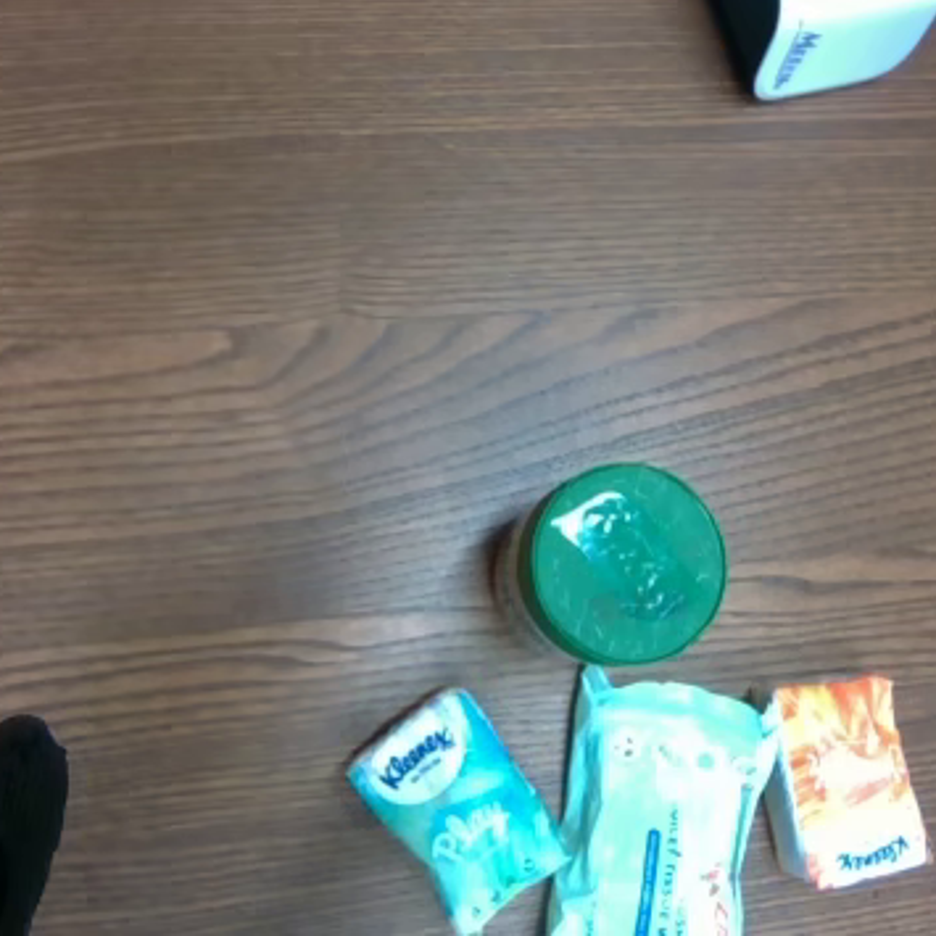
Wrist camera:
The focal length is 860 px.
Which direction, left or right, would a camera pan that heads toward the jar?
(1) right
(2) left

1

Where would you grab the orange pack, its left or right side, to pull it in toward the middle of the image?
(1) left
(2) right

1

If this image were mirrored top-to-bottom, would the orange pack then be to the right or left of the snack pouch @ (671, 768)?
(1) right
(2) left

1

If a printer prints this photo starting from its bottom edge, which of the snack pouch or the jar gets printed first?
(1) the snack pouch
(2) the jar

1

